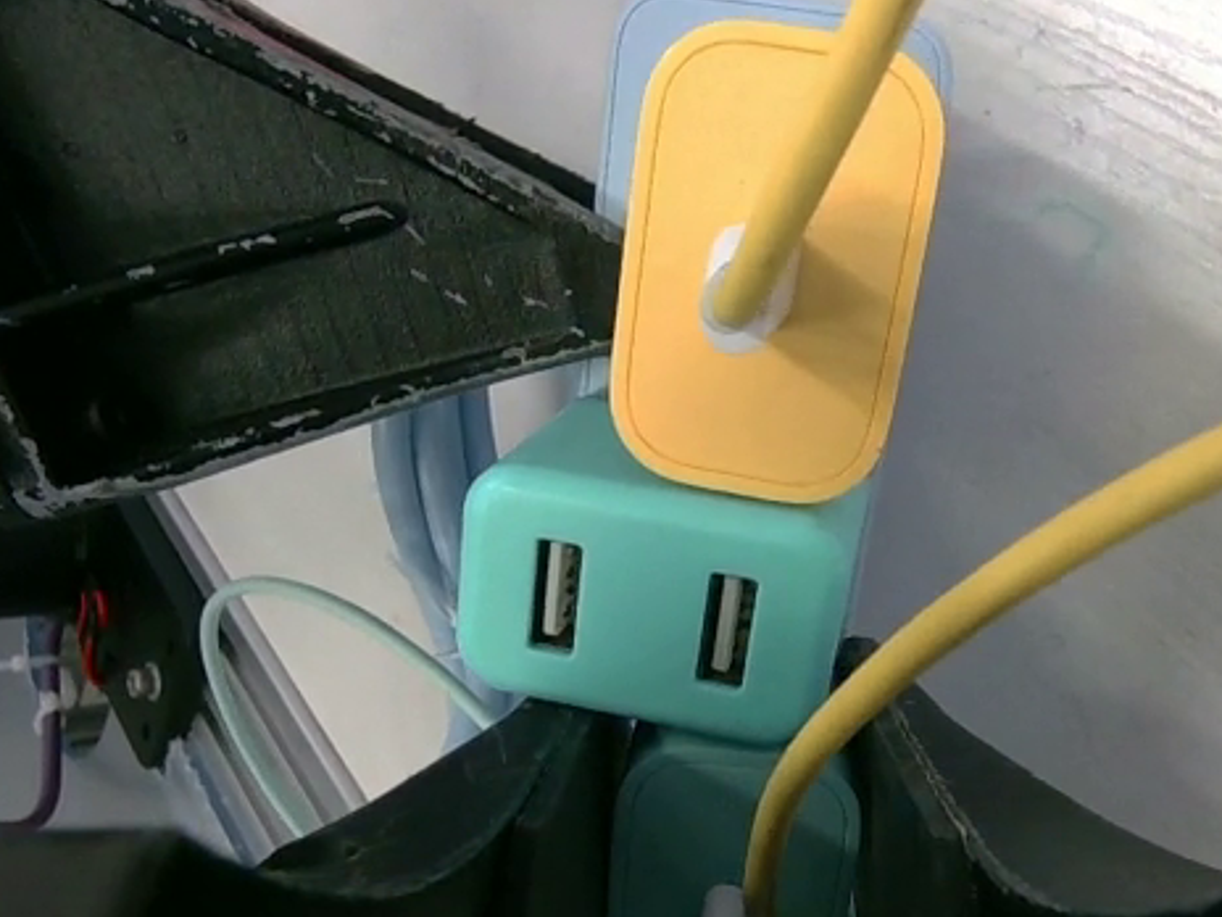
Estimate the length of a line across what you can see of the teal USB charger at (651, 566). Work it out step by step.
Physical span ~ 4.0 cm
Endpoints: (464, 525), (847, 609)
Span in pixels = sqrt((847 - 464)**2 + (609 - 525)**2) = 392 px
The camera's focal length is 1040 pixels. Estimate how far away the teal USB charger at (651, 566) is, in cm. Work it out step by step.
Depth = focal length * physical span / span in pixels = 1040 * 4.0 / 392 = 10.6 cm
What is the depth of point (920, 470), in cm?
17.9
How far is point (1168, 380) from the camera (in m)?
0.15
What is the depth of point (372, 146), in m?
0.12
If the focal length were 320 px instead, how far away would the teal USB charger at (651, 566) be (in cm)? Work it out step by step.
Depth = focal length * physical span / span in pixels = 320 * 4.0 / 392 = 3.3 cm
